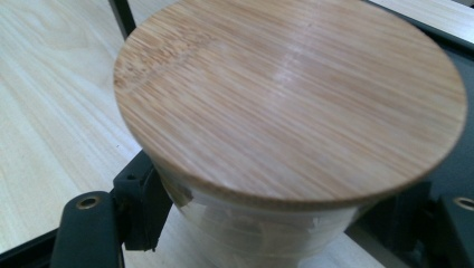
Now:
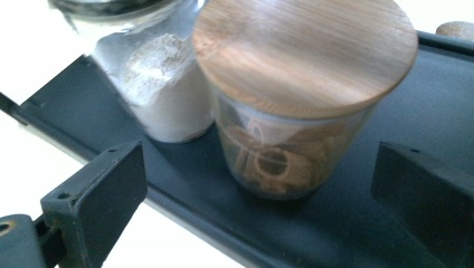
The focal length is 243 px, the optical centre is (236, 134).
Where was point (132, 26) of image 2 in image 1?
out of view
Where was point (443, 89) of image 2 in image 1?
out of view
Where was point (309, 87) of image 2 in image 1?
moved
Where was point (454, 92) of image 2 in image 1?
out of view
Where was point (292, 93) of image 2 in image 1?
moved
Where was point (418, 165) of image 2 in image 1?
on the gripper
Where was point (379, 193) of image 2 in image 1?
on the gripper
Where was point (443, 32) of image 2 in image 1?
out of view
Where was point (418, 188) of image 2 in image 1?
on the gripper
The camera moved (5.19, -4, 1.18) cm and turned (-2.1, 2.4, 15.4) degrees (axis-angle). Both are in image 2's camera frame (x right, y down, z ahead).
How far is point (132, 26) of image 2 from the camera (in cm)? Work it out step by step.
In image 1: out of view, so can't triangulate
Depth ≈ 8.8 cm
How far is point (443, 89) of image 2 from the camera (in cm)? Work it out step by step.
In image 1: out of view, so can't triangulate
Depth ≈ 16.5 cm
